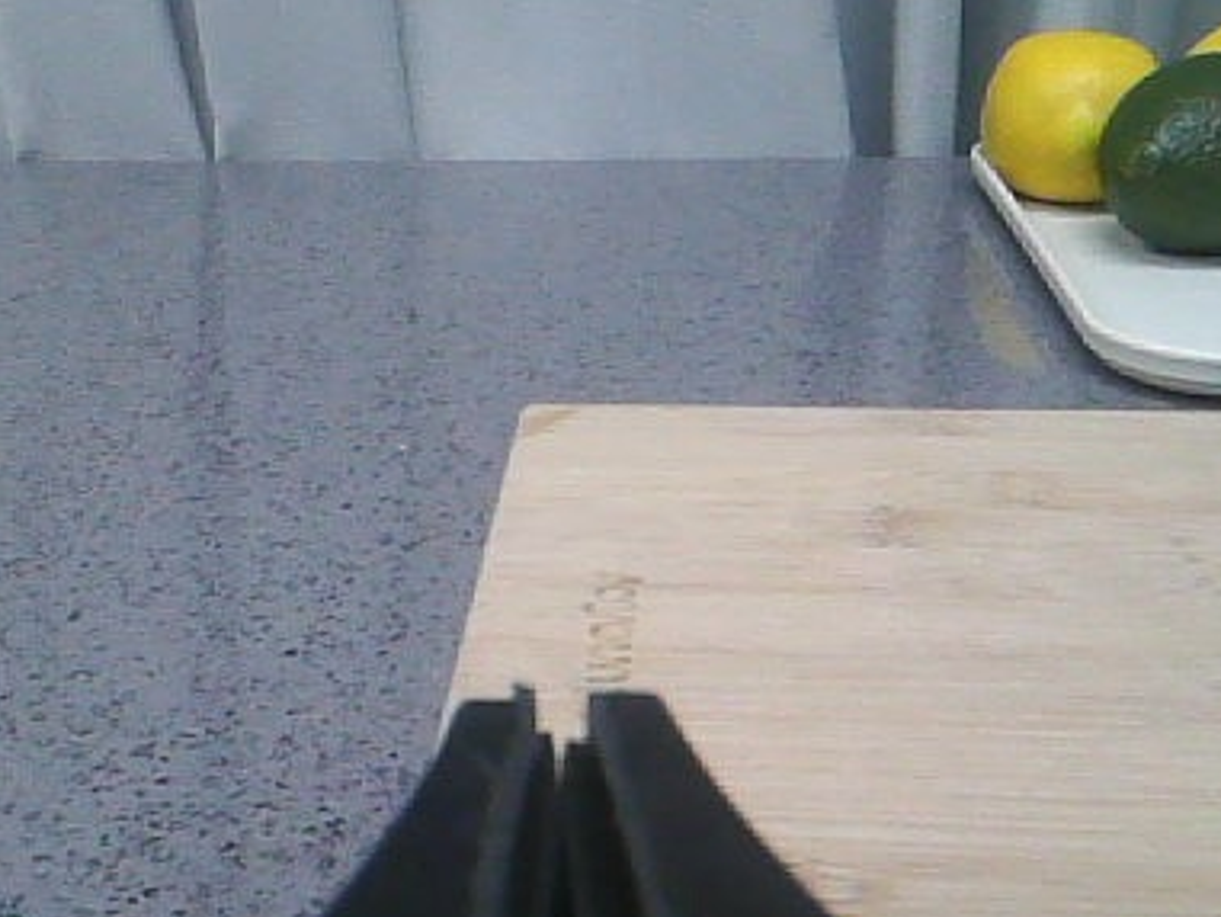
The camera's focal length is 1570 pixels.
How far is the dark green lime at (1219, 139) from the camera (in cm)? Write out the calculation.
Physical size ≈ 6.5 cm
Opposite edges: (1219, 52), (1219, 254)
Size in pixels = 254 − 52 = 202 px
Depth = focal length × physical size / size in pixels = 1570 × 6.5 / 202 = 50.5 cm
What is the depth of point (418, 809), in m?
0.101
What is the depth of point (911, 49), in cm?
67.4
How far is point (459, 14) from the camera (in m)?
0.672
